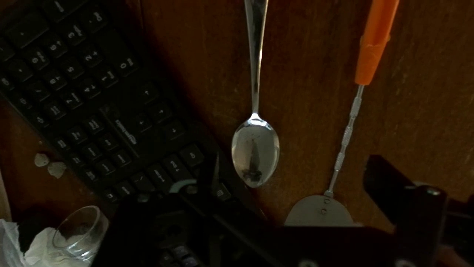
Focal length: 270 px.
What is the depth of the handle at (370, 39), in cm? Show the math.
Real size ~ 1.8 cm
Opposite edges: (362, 37), (386, 44)
Apparent size = sqrt((386 - 362)**2 + (44 - 37)**2) = 25 px
Depth = focal length * real size / apparent size = 270 * 1.8 / 25 = 19.4 cm
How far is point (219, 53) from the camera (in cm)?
22.4
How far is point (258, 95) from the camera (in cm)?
23.7
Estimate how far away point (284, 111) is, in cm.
24.3
